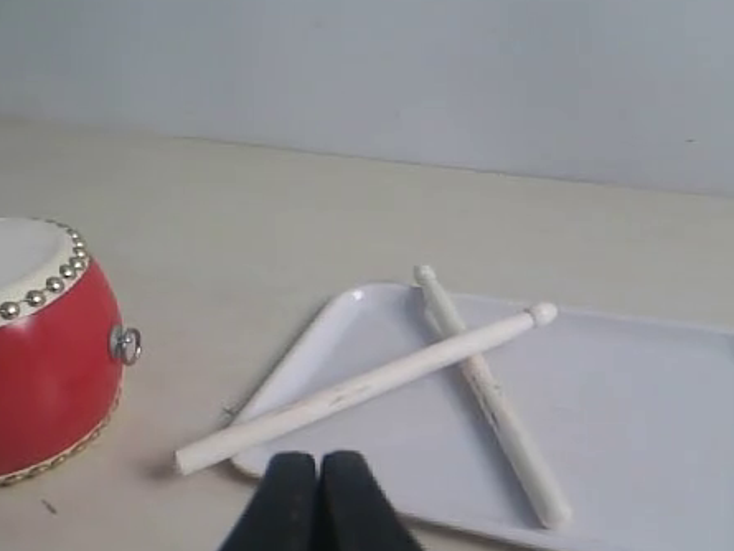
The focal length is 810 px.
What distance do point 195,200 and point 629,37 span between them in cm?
38.1

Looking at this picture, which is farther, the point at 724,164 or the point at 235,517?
the point at 724,164

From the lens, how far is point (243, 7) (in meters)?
0.774

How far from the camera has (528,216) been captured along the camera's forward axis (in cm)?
65.4

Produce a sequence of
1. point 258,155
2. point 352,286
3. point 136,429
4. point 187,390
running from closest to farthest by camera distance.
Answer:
point 136,429 → point 187,390 → point 352,286 → point 258,155

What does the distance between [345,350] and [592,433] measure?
0.502 ft

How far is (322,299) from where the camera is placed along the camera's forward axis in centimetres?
56.0

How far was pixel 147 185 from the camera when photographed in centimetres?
76.8

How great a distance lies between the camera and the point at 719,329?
48.4 cm

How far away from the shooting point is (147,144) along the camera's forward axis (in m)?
0.873

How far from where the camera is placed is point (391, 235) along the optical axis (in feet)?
2.109

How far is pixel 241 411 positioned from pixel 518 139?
38.7 cm

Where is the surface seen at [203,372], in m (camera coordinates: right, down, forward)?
(-0.100, 0.059, 0.491)

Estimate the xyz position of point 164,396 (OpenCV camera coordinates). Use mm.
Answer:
(-120, 71, 472)

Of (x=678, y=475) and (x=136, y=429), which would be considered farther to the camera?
(x=136, y=429)

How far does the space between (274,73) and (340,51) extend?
0.260 ft

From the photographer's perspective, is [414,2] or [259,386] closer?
[259,386]

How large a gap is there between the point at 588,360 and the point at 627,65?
10.99 inches

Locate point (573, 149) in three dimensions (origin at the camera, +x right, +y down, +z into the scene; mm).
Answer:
(172, -105, 697)

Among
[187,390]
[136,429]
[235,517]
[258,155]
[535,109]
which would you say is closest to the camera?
[235,517]

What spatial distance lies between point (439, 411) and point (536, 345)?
0.280 ft

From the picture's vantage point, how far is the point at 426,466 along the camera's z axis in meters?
0.406

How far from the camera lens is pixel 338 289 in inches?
22.53
